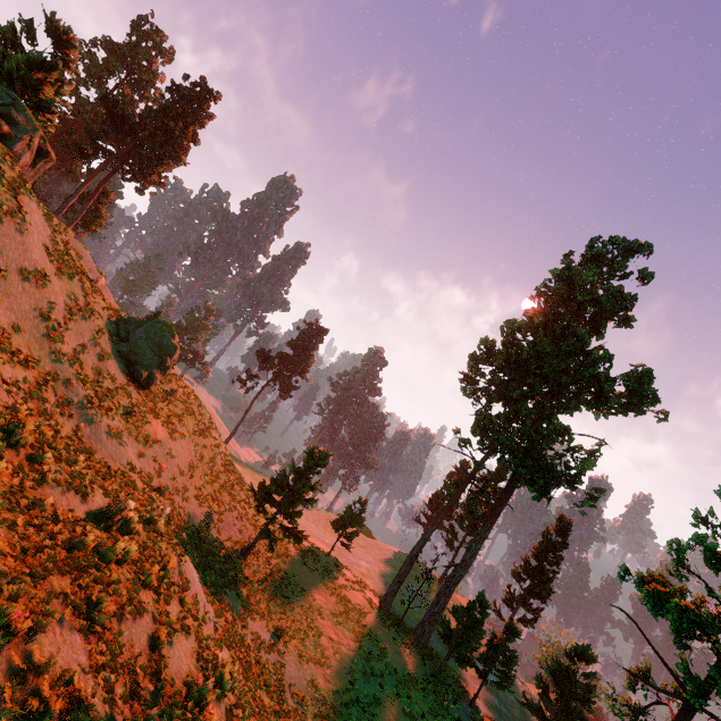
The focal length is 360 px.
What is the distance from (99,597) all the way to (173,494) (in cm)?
1468

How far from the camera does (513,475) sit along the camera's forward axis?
31.5 metres

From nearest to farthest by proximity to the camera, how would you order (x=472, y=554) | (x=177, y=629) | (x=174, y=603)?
(x=177, y=629)
(x=174, y=603)
(x=472, y=554)

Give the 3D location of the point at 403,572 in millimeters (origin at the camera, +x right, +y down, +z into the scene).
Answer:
(3684, 18006, 30691)

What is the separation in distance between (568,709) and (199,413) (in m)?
36.3

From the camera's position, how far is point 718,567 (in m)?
13.6

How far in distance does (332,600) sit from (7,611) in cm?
2496

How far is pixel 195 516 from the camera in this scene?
2166cm

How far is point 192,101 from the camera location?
4091 cm

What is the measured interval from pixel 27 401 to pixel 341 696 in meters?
20.0

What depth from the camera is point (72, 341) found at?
15.8 m

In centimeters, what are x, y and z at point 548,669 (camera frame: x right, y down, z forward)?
(1465, 2399, 2808)

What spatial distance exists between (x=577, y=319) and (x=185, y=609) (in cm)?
3210

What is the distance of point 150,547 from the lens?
10.4 metres

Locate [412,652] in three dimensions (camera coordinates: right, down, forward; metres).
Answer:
(3.65, 20.28, 25.15)

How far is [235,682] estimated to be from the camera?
10335 mm

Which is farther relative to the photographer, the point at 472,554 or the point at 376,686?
the point at 472,554

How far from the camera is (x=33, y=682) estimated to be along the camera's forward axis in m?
4.73

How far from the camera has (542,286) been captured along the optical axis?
38.3 m

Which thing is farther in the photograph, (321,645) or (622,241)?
(622,241)

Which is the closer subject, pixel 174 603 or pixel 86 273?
pixel 174 603

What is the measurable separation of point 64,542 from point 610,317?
4004cm

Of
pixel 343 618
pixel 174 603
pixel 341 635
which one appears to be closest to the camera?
pixel 174 603
